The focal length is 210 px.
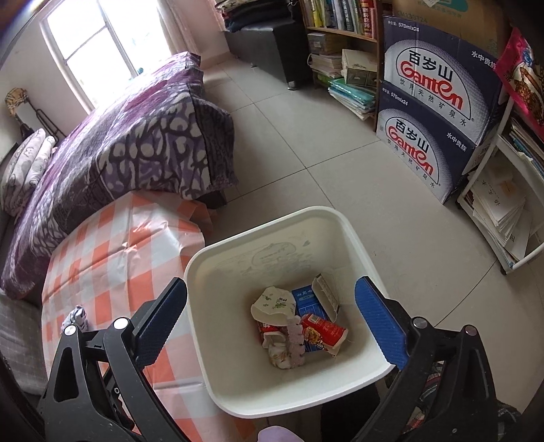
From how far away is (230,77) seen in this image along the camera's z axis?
1.350 meters

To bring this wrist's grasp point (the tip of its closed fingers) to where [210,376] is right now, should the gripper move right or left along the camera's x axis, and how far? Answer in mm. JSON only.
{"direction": "left", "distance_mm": 71}

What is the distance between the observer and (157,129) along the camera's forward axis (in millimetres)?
370

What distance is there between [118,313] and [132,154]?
334mm

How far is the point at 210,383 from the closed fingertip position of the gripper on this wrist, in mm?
167

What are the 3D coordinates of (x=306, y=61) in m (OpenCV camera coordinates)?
(0.171, -0.799, 0.809)

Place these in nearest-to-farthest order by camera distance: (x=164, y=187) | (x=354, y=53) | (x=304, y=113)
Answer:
(x=164, y=187) → (x=354, y=53) → (x=304, y=113)

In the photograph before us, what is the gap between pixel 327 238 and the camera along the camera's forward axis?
0.301 m

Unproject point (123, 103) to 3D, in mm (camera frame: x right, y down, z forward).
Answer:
(-607, -486, 591)

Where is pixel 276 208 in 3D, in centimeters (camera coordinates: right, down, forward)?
(1.2, -3.8, 60.1)

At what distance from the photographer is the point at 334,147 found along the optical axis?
0.684m

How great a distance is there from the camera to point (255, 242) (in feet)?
0.915

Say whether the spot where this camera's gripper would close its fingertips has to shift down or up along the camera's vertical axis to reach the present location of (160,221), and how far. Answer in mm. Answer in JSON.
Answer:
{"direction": "up", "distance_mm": 38}

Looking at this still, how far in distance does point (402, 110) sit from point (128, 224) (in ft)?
2.506

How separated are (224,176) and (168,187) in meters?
0.139

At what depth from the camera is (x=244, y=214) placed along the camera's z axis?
24.19 inches

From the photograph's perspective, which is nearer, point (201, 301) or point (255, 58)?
point (201, 301)

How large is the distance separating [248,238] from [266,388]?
0.234m

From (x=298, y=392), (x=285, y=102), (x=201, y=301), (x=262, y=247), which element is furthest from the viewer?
(x=285, y=102)

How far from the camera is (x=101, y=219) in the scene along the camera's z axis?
0.372m

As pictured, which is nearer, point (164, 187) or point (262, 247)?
point (262, 247)

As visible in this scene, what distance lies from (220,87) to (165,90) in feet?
3.222

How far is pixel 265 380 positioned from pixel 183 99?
1.962ft

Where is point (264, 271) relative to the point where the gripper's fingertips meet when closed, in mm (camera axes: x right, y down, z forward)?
(-15, 48, 227)

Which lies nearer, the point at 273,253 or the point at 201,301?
the point at 201,301

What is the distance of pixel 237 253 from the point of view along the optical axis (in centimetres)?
28.5

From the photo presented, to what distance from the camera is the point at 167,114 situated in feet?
1.217
